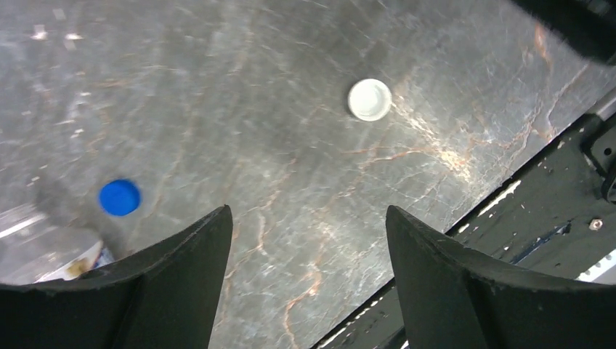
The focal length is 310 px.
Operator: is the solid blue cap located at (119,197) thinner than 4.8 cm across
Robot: Yes.
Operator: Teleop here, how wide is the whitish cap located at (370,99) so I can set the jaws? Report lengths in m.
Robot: Approximately 0.034 m.
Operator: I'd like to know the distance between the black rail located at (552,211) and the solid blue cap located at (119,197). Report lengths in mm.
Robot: Approximately 370 mm.
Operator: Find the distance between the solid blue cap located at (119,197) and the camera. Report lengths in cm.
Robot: Approximately 25.8 cm.
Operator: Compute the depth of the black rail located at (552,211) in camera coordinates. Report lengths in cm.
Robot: Approximately 27.2 cm.
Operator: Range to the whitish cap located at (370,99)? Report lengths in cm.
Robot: Approximately 24.6 cm.
